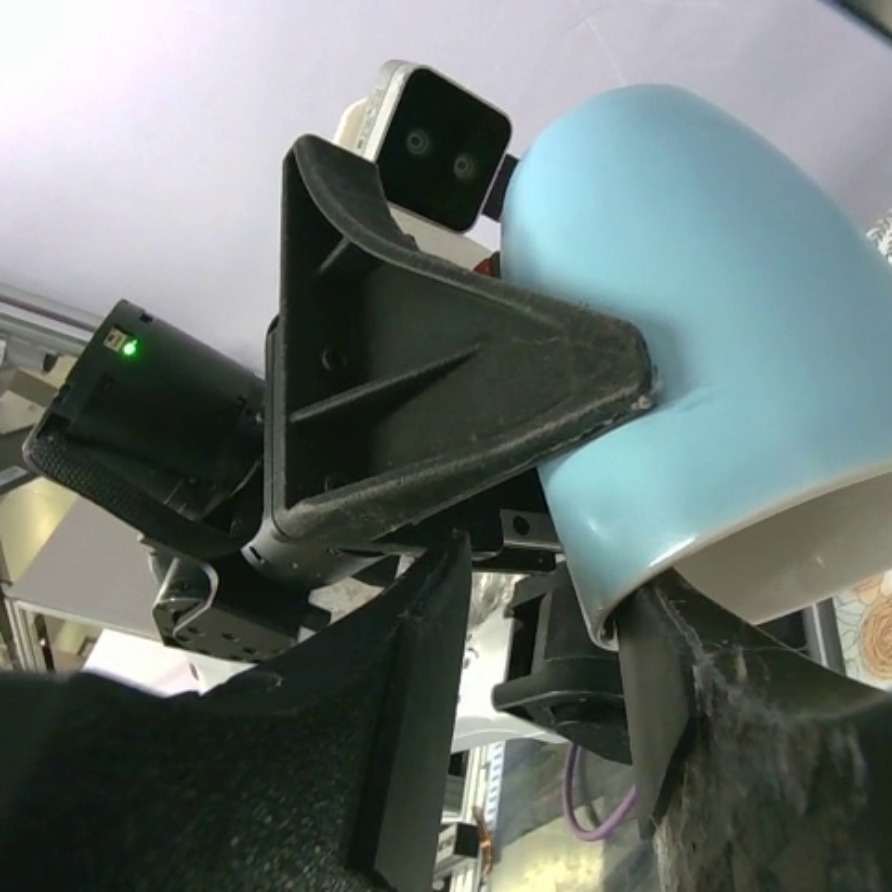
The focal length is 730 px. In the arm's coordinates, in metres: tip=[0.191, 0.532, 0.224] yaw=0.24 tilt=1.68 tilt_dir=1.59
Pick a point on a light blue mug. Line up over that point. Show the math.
Light blue mug: pixel (822, 435)
Where the gripper would land: (542, 545)
Error right in the picture ≈ 0.057 m
Error up in the picture ≈ -0.026 m (measured in the arm's xy plane; from this camera angle, the point appears above the landing spot)
Picture right, in the arm's axes = (cos(yaw), sin(yaw)) = (cos(0.24), sin(0.24)) = (0.971, 0.238)
Picture up, in the arm's axes = (-sin(yaw), cos(yaw)) = (-0.238, 0.971)
Move = error right × picture right + error up × picture up = 0.057 × (0.971, 0.238) + (-0.026) × (-0.238, 0.971) = (0.062, -0.012) m
Goal = tip + move = (0.191, 0.532) + (0.062, -0.012) = (0.253, 0.520) m
Length of the move = √(0.062² + (-0.012)²) = 0.063 m
Lined up before moving (within 0.02 m)? 0.063 ≥ 0.02, so no
